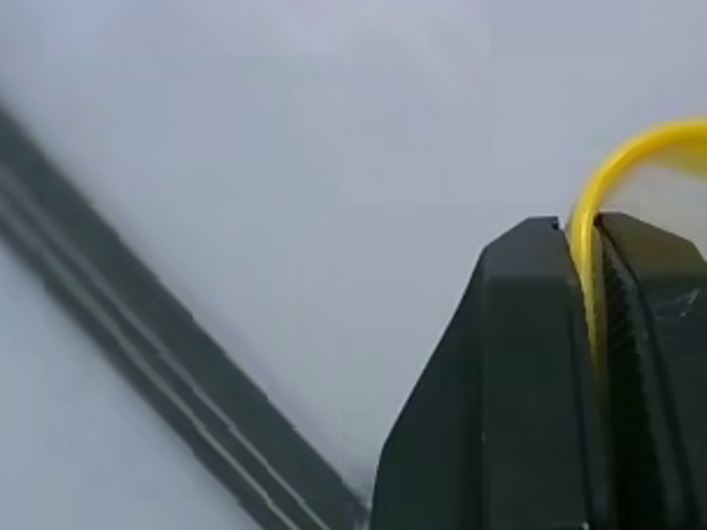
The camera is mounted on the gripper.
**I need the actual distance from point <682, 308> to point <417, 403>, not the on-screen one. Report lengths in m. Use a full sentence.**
distance from point <682, 308> to point <417, 403> is roughly 0.023 metres

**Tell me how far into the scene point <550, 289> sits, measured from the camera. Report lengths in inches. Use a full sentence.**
The range from the camera to point <550, 289> is 3.0 inches.

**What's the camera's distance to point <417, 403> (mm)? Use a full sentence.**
The distance between the lens and point <417, 403> is 74 millimetres.

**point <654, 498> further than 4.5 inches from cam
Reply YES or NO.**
NO

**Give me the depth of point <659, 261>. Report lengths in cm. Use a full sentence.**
In this image, the depth of point <659, 261> is roughly 8.0 centimetres.

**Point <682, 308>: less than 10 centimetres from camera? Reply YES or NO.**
YES

